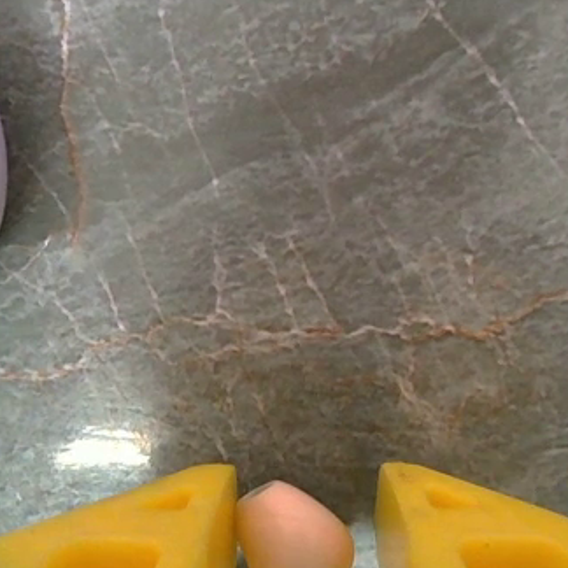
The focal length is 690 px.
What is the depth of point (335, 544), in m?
0.088
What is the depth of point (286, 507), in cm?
8.8
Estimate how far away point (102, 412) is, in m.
0.095
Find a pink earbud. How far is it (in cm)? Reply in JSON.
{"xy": [293, 553], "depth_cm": 8.7}
